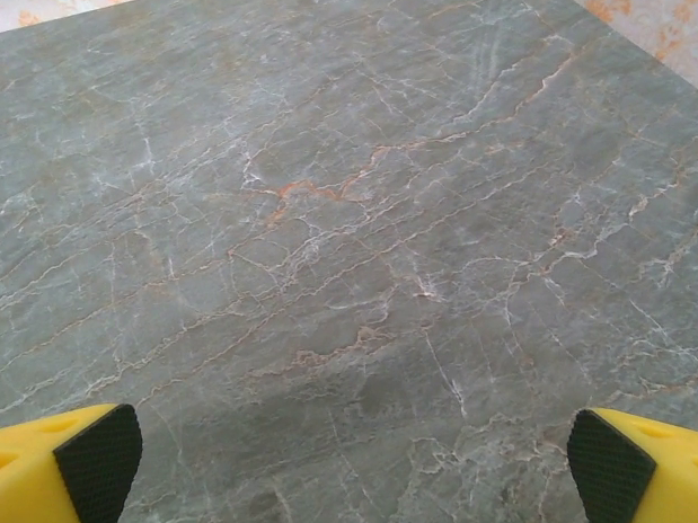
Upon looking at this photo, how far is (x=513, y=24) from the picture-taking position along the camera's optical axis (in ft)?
0.882

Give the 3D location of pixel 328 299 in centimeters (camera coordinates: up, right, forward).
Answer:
(-1.4, -0.8, 16.8)

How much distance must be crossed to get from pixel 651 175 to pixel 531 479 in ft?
0.459

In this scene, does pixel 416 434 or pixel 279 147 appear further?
pixel 279 147

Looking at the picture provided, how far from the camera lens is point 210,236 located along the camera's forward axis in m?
0.194

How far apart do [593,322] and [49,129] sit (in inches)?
11.77

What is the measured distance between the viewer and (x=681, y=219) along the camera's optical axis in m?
0.171

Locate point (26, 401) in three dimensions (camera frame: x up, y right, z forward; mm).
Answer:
(-50, -116, 158)

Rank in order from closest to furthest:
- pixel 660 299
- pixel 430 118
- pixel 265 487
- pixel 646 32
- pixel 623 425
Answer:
1. pixel 623 425
2. pixel 265 487
3. pixel 660 299
4. pixel 430 118
5. pixel 646 32

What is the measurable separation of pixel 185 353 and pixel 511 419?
11.4 centimetres

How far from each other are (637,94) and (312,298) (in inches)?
7.61

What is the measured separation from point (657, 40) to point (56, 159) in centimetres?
37.6

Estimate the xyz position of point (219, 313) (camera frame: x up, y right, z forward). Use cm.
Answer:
(-2.0, -5.0, 17.0)

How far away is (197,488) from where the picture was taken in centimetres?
13.4

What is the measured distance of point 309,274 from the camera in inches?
6.92

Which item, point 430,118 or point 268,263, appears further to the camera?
point 430,118

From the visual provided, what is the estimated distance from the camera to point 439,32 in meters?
0.273

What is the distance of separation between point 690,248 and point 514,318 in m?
0.075

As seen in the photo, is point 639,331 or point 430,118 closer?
point 639,331

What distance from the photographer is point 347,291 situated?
170 mm

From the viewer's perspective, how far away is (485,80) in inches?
9.38

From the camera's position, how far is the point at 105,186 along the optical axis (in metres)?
0.222

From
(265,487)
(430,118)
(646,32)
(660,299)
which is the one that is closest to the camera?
(265,487)
